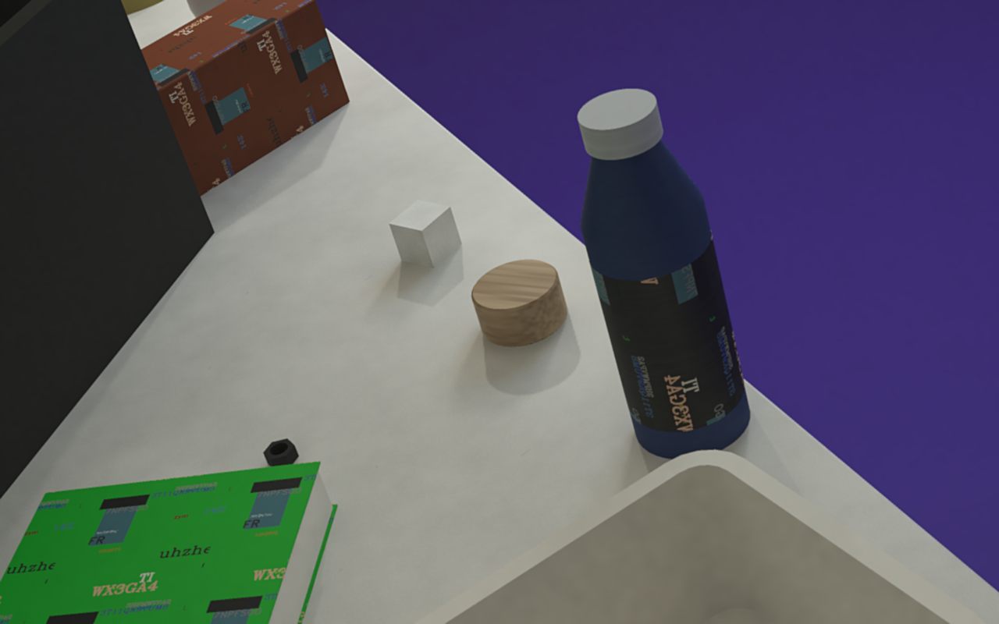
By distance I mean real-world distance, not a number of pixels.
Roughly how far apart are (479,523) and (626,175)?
161 millimetres

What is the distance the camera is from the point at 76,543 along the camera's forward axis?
72.8cm

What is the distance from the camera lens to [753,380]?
1.775 metres

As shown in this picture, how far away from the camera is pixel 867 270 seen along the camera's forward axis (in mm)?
1883

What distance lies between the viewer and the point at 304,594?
70.0 cm

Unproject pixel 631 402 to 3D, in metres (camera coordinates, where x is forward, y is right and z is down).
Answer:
(0.712, 0.054, 0.037)

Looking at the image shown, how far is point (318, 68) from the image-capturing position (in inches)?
41.27

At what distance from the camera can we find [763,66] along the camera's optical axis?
232.3cm

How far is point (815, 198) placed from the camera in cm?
202.6

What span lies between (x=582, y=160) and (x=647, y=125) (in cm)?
160.2

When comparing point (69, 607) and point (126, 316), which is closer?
point (69, 607)

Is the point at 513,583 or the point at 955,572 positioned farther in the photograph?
the point at 955,572

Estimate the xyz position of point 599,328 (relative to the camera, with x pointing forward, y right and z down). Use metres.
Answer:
(0.805, 0.046, 0.008)

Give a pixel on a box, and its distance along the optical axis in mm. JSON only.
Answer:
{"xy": [244, 83], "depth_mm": 1016}

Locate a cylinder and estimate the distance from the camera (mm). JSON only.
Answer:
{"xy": [520, 303], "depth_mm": 799}

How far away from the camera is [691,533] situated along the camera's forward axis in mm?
610

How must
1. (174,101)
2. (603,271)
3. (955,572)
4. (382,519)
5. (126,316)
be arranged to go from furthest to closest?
1. (174,101)
2. (126,316)
3. (382,519)
4. (603,271)
5. (955,572)

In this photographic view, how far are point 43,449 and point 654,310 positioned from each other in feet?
1.091

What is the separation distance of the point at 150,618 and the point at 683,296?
0.241m
